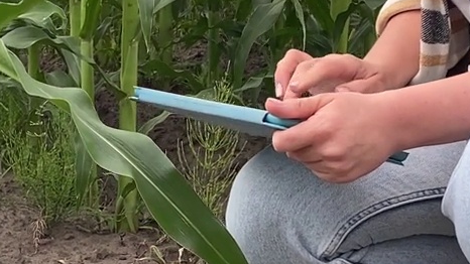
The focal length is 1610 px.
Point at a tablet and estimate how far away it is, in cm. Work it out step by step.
Position in the image: (223, 113)
Opposite edges: (132, 92), (403, 156)
Size in the image = sqrt((403 - 132)^2 + (156 - 92)^2) = 278 px
Physical size ≈ 25.7 cm
Distance = focal length * physical size / size in the image = 1610 * 25.7 / 278 = 148.8 cm
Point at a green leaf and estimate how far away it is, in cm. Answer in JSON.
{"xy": [112, 154], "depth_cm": 149.7}
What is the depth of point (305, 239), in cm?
167.1
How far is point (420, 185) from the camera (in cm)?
165.6
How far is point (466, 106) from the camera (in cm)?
146.9
